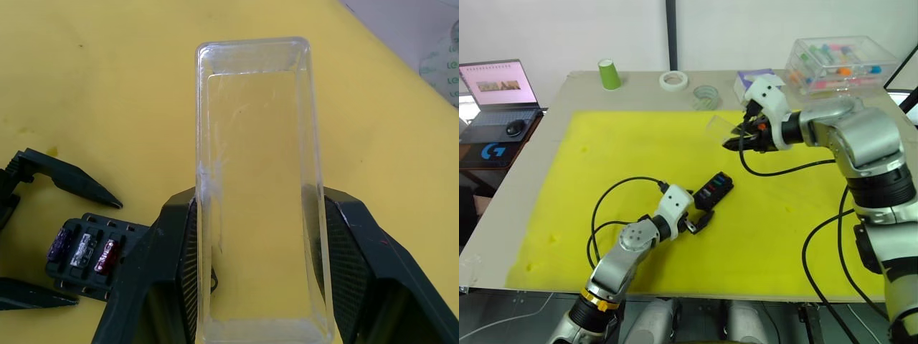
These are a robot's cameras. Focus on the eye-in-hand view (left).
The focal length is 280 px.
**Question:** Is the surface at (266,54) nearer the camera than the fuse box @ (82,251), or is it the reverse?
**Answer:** That would be the surface at (266,54).

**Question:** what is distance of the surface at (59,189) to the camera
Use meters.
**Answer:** Its depth is about 0.205 meters.

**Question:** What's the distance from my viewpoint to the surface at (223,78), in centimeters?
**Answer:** Approximately 10.4 centimeters.

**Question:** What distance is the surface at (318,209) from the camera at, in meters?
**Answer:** It's about 0.082 meters away.

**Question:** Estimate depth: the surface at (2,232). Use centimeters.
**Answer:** Its depth is about 19.2 centimeters.

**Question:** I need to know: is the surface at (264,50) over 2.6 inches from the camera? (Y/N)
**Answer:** Y

